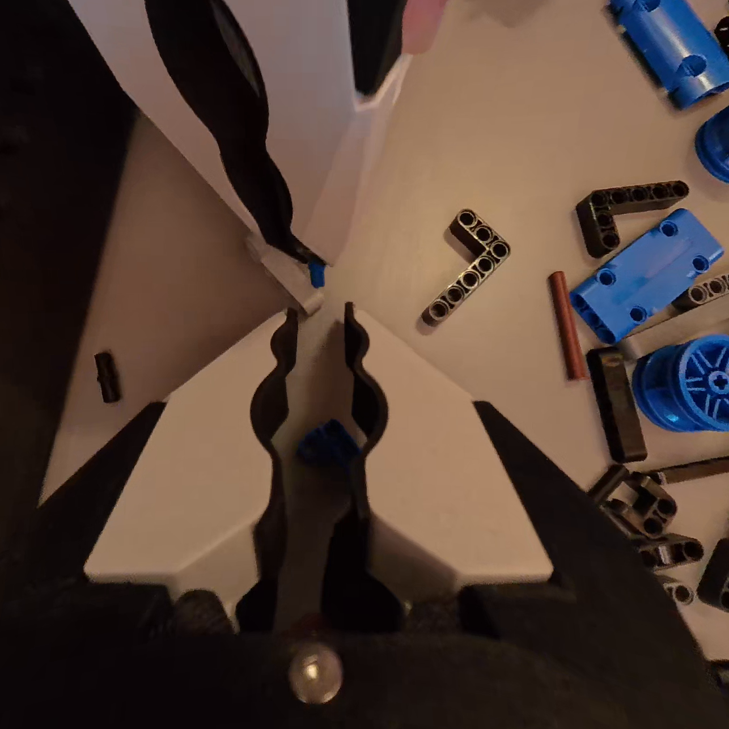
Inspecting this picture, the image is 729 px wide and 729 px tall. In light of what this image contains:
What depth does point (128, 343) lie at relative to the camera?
0.145 m

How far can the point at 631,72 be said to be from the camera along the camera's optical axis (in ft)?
0.641

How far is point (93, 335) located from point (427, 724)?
0.144 meters

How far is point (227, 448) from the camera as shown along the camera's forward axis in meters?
0.080

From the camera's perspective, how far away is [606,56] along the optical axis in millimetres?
195

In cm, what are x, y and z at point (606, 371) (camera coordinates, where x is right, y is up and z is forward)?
(8.0, -0.2, 16.3)

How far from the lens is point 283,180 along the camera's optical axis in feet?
0.362

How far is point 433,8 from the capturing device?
0.082 metres

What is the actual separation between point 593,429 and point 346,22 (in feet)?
0.483

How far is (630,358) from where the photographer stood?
0.553 ft

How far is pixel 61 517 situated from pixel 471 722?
0.061 m

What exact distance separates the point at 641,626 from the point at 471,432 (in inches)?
1.46

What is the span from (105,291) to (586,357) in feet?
0.553

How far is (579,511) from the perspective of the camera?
7.6cm

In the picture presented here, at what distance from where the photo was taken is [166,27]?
8.2 centimetres

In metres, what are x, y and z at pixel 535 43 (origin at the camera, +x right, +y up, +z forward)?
(0.067, 0.131, 0.191)

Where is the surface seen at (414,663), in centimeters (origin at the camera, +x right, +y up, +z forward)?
(0.5, -3.3, 5.2)
